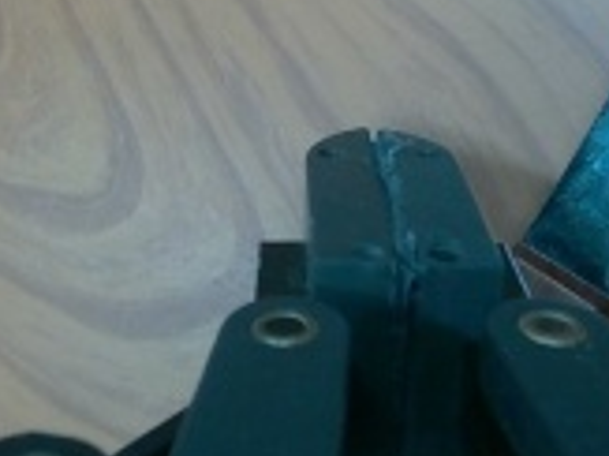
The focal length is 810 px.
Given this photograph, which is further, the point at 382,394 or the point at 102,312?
the point at 102,312

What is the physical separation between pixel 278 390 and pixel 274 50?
0.073 m

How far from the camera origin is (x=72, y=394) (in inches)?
5.15

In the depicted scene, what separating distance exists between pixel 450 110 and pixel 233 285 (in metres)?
0.041

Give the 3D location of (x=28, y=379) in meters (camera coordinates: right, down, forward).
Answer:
(-0.045, 0.025, 0.135)

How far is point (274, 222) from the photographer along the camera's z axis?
120 mm

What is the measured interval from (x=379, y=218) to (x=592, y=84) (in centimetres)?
4.1

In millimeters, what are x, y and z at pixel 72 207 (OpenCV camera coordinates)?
(-39, -4, 136)

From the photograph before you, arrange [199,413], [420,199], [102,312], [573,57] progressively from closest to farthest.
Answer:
[199,413] → [420,199] → [573,57] → [102,312]

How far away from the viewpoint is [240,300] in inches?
4.74

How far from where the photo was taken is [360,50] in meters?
0.119

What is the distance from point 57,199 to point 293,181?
0.145ft

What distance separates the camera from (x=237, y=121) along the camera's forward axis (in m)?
0.125

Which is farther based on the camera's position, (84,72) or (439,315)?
(84,72)

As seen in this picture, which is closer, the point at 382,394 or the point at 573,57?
the point at 382,394

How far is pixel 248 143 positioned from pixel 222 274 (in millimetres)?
20

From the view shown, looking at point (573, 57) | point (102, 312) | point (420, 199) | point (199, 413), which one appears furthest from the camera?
point (102, 312)

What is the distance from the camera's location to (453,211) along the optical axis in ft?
0.269

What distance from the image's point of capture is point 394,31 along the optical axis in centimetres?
11.7

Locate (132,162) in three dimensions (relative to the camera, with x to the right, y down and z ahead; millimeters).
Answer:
(-28, -11, 132)

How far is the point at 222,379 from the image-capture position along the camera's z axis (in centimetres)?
6.5

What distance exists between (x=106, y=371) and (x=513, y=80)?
7.5 cm

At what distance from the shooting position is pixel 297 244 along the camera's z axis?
92mm
